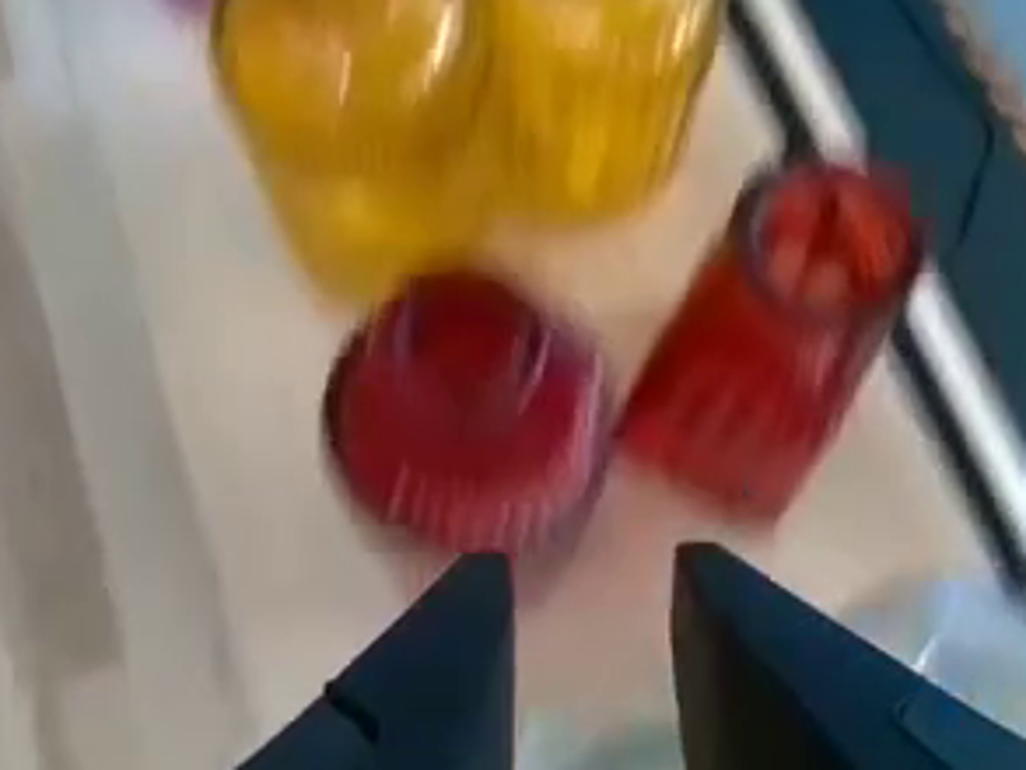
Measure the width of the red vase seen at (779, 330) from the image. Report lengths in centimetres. approx. 4 cm
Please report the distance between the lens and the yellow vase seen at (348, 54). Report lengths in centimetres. approx. 24 cm
